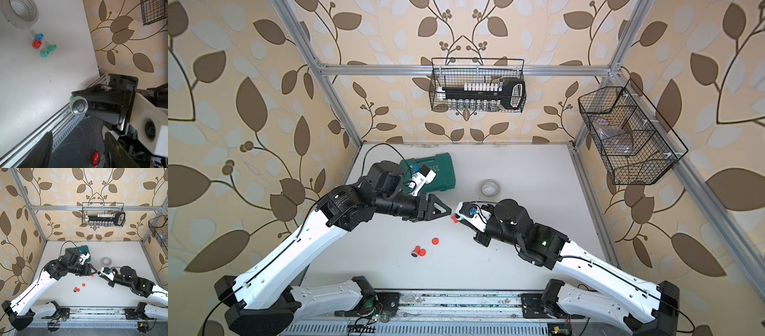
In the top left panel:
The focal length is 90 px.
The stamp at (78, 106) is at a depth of 13.4 centimeters.
